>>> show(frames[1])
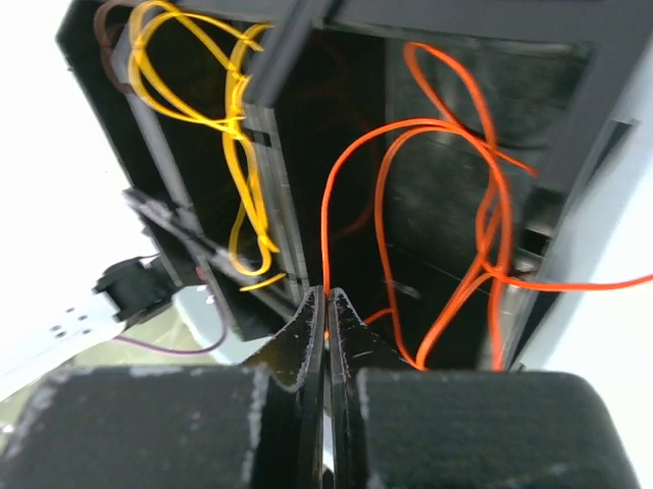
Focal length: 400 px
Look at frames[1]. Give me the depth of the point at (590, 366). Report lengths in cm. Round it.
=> 22cm.
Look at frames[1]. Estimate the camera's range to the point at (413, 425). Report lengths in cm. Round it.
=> 3cm.
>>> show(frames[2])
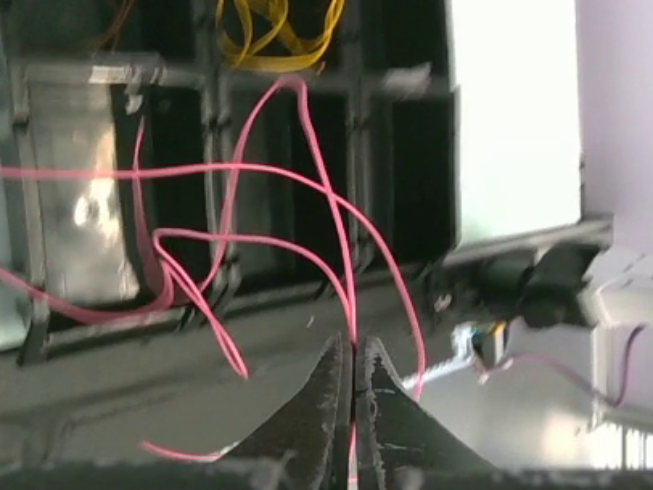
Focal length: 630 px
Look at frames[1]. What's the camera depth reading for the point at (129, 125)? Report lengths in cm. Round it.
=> 35cm.
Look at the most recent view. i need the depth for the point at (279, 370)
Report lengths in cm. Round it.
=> 55cm.
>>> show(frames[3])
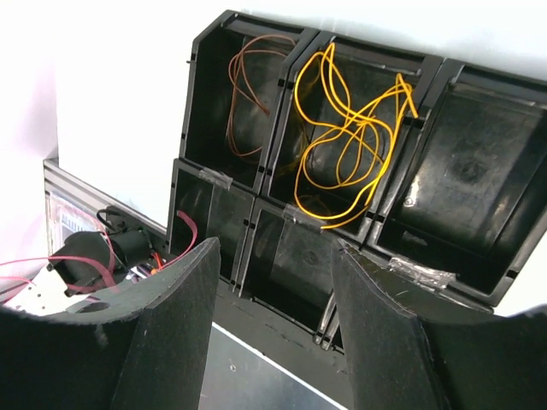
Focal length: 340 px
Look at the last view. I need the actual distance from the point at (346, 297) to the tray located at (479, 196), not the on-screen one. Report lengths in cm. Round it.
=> 28cm.
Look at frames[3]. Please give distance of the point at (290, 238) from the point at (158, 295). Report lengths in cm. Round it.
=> 37cm.
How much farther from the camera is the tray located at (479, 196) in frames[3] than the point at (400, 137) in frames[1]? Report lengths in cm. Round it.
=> 12cm.
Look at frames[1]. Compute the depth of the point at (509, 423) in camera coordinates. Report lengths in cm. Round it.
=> 3cm.
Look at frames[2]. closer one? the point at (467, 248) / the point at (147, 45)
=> The point at (147, 45).
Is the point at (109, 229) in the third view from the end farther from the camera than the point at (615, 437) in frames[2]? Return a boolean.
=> False
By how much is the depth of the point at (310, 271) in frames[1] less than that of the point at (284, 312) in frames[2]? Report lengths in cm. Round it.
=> 30cm.
